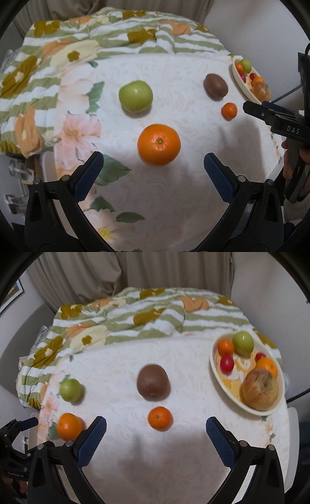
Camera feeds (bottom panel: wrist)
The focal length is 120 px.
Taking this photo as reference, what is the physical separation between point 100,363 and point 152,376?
0.16 metres

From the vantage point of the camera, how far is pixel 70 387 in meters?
0.20

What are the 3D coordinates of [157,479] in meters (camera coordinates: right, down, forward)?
(0.004, 0.150, 0.143)

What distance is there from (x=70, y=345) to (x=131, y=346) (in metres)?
0.60

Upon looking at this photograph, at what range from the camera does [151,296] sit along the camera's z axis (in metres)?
0.79

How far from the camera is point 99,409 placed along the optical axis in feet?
0.70

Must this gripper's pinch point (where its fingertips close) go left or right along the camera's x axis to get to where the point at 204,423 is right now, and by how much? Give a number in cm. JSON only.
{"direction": "right", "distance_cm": 7.9}

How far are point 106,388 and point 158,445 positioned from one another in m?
0.15

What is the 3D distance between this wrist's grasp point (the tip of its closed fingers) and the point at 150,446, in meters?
0.08

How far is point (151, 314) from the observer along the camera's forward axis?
58.9 cm

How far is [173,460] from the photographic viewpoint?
0.516 ft

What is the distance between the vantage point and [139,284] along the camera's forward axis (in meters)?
0.92

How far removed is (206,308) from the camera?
632 millimetres

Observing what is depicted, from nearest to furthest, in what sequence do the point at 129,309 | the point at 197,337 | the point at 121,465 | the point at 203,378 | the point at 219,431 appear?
the point at 219,431, the point at 121,465, the point at 203,378, the point at 197,337, the point at 129,309

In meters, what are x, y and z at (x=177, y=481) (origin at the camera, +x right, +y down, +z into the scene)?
(0.034, 0.152, 0.138)

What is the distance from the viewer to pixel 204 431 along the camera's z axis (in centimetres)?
17.1

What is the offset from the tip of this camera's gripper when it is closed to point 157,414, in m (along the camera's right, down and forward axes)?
(0.002, 0.006, 0.036)

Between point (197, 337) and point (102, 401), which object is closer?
point (102, 401)

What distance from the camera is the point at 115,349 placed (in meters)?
0.28

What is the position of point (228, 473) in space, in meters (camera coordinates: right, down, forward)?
(0.121, 0.148, 0.127)

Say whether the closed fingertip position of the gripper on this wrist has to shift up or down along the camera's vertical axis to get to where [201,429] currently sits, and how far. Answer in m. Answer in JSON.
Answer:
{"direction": "down", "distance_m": 0.036}

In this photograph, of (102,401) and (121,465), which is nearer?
(121,465)

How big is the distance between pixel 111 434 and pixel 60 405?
17.3 centimetres

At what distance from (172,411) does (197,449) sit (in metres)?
0.08

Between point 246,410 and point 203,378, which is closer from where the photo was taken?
point 246,410

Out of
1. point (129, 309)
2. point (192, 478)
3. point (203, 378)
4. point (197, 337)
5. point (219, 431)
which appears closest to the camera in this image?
point (219, 431)

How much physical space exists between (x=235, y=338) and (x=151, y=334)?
0.34 metres
